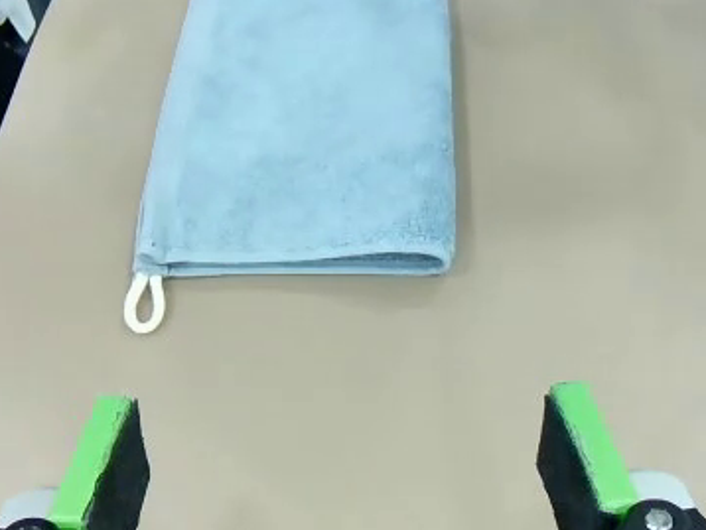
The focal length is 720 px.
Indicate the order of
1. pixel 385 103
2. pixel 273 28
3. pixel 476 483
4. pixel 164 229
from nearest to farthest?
1. pixel 476 483
2. pixel 164 229
3. pixel 385 103
4. pixel 273 28

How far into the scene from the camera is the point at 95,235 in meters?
0.382

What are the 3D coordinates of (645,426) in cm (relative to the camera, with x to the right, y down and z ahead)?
(14.5, 8.2, 33.0)

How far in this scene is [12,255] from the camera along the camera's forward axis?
14.81 inches

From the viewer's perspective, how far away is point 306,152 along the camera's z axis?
0.405 meters

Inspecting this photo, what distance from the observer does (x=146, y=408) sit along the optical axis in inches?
13.24

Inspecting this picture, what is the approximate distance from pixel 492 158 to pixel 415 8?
130 millimetres

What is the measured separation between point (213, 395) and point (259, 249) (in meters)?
0.082

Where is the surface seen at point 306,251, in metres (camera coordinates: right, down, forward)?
(-0.024, -0.007, 0.375)

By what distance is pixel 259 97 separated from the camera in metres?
0.424

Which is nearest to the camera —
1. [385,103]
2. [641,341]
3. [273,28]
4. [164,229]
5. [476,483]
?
[476,483]

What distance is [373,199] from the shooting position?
391 millimetres

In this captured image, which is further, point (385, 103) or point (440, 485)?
point (385, 103)

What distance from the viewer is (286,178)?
397 mm

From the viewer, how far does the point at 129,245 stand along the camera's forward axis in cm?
38.0

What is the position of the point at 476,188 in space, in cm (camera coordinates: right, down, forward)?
(6.9, -4.3, 39.5)

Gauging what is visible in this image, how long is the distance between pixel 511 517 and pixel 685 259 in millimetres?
175

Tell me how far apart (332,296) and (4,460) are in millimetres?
188

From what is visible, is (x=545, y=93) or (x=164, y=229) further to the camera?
(x=545, y=93)

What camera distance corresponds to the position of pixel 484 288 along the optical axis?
1.200ft

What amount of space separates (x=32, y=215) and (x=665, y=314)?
0.358m

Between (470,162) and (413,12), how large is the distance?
126mm

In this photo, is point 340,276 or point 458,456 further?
point 340,276
